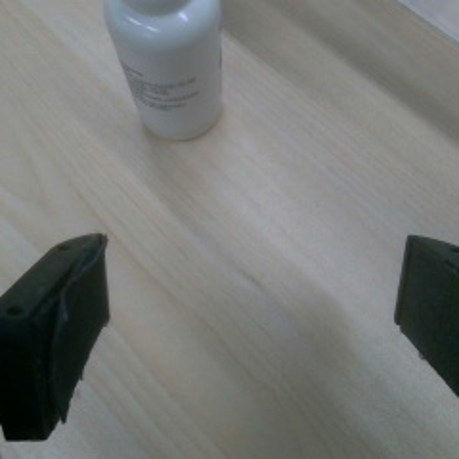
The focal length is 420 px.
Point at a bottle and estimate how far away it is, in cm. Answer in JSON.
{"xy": [167, 65], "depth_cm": 10.9}
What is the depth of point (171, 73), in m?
0.113
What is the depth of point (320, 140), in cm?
14.8
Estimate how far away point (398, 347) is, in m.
0.127
